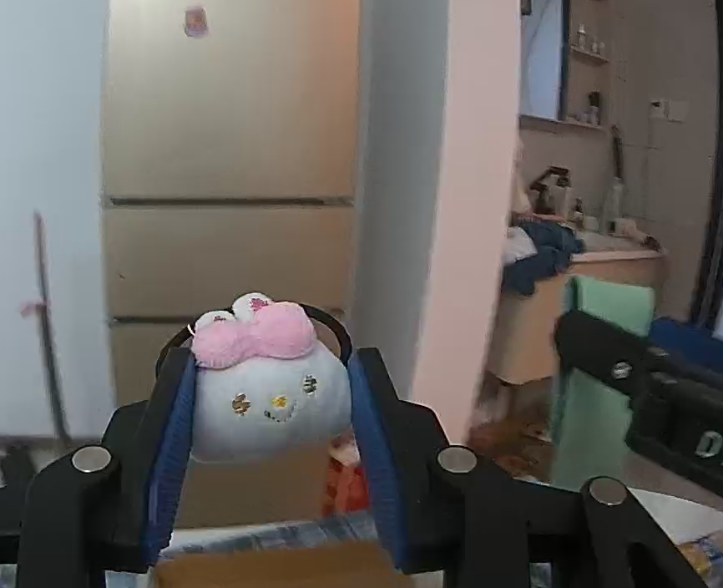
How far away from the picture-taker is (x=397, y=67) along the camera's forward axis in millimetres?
1379

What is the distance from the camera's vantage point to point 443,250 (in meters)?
1.308

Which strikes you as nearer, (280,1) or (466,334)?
(280,1)

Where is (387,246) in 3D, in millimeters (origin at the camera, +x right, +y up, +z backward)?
(79, 138, -1522)

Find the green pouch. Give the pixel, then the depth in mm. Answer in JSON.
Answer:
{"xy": [590, 438], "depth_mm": 173}

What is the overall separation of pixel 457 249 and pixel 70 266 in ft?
3.638

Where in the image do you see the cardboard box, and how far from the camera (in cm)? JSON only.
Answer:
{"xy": [266, 576], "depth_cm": 40.1}

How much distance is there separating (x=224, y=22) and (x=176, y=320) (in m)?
0.613

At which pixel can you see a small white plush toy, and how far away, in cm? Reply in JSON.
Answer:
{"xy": [270, 405], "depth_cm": 10.7}

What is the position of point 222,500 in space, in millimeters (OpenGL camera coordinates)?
(-334, -539, -1209)

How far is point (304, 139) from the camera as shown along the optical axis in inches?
39.38

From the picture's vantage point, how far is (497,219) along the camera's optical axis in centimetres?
134.5

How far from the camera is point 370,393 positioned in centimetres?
9.7

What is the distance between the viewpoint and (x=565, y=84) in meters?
1.810

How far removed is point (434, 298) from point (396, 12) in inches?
32.53

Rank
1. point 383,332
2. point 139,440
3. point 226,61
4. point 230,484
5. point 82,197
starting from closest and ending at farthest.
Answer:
point 139,440 → point 226,61 → point 230,484 → point 82,197 → point 383,332

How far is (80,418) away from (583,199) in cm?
210.5

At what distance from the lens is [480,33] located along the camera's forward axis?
3.803ft

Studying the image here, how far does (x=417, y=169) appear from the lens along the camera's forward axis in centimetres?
133.7

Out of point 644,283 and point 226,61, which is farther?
point 644,283
